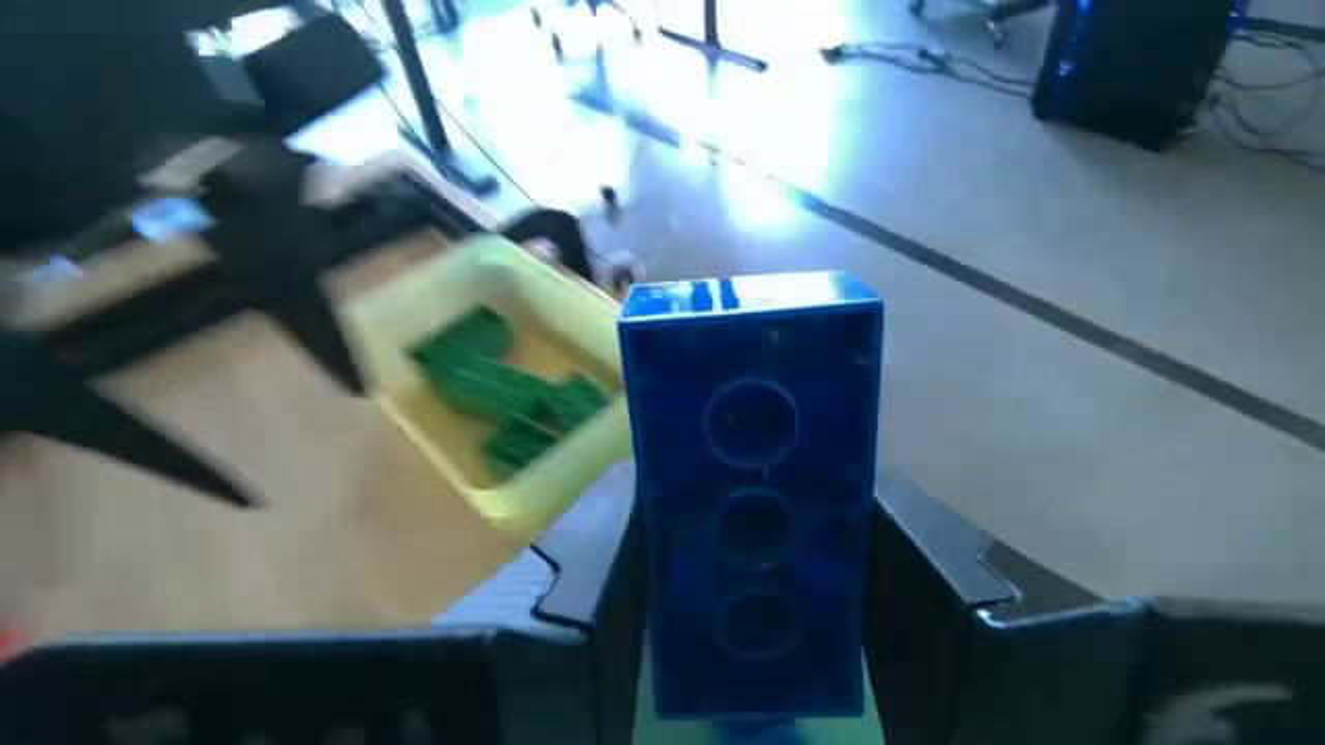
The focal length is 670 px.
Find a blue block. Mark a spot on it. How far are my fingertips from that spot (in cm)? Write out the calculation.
Where the fingertips would meet: pixel (741, 488), depth ≈ 10.9 cm
Blue block: pixel (754, 493), depth ≈ 8.3 cm
Forward = object depth − fingertip depth = 8.3 − 10.9 = -2.6 cm
Right of the fingertips ≈ -0.1 cm
Down from the fingertips ≈ -0.4 cm
Straight-line distance = √(forward² + right² + down²) = √((-2.6)² + (-0.1)² + (-0.4)²) = 2.6 cm
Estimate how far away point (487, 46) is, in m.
3.43
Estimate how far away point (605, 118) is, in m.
2.73
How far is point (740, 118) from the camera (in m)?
2.64
